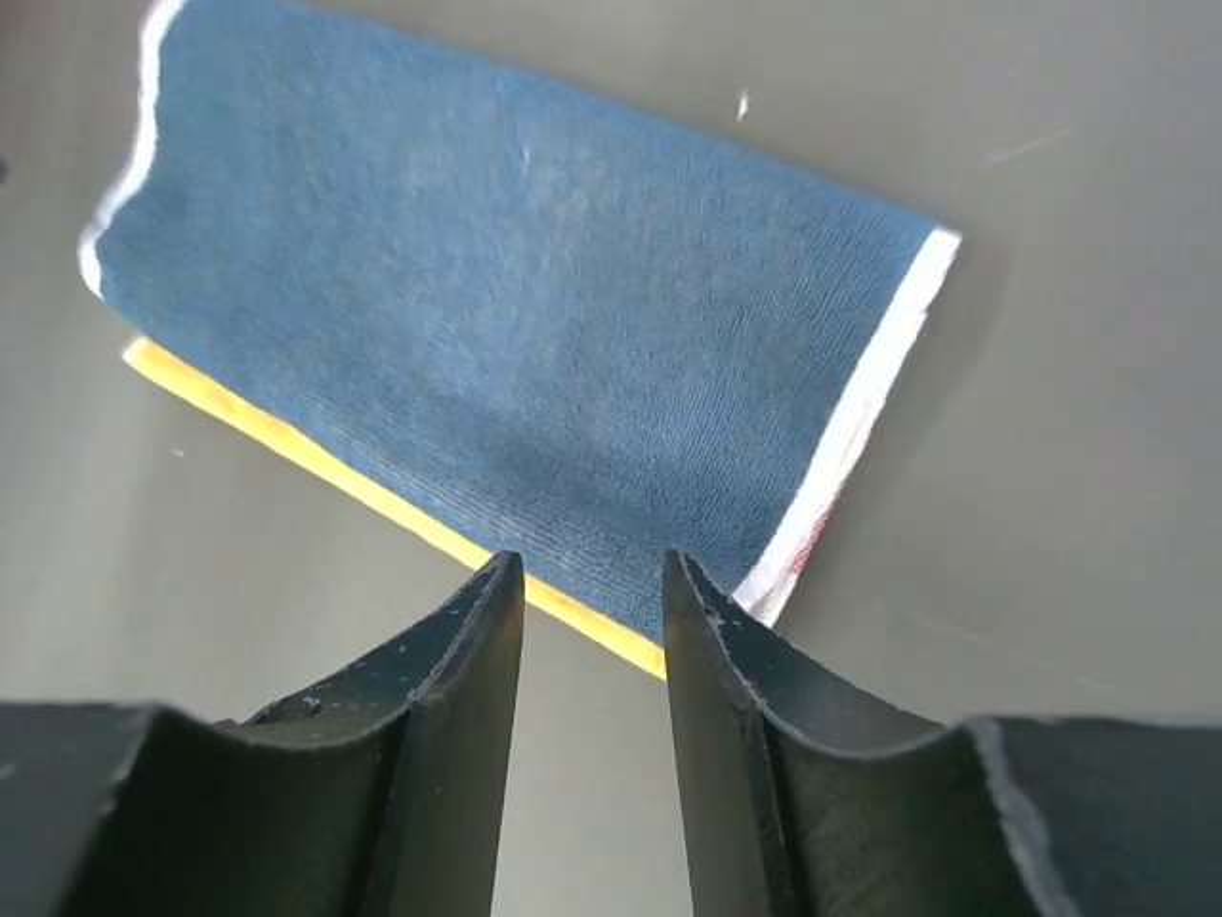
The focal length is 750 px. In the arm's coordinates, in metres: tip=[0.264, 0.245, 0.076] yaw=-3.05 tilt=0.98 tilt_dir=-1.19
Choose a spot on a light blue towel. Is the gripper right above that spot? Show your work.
Light blue towel: pixel (604, 335)
Going straight down, the gripper lands at: (686, 547)
Offset right in the image ≈ -0.020 m
Offset up in the image ≈ 0.058 m
Image right, in the arm's axes = (cos(yaw), sin(yaw)) = (cos(-3.05), sin(-3.05)) = (-0.996, -0.091)
Image up, in the arm's axes = (-sin(yaw), cos(yaw)) = (0.091, -0.996)
Move = offset right × image right + offset up × image up = -0.020 × (-0.996, -0.091) + 0.058 × (0.091, -0.996) = (0.025, -0.056) m
New position = tip + move = (0.264, 0.245) + (0.025, -0.056) = (0.289, 0.189) m
Length of the move = √(0.025² + (-0.056)²) = 0.061 m
Lined up (within 0.02 m)? 0.061 ≥ 0.02, so no
